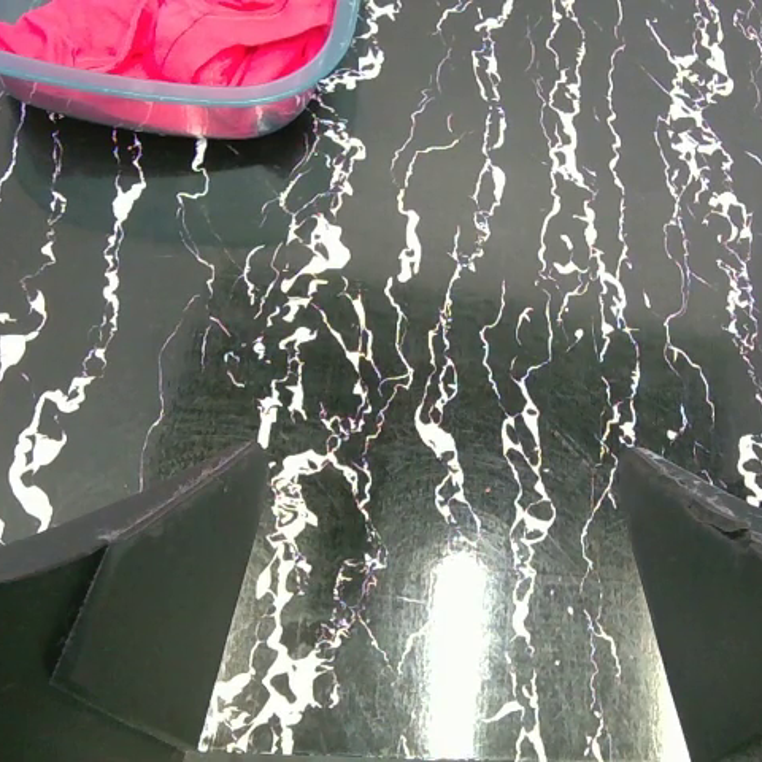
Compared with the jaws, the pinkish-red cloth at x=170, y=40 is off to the left.
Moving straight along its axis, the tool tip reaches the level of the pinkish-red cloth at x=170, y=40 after 32.2 centimeters.
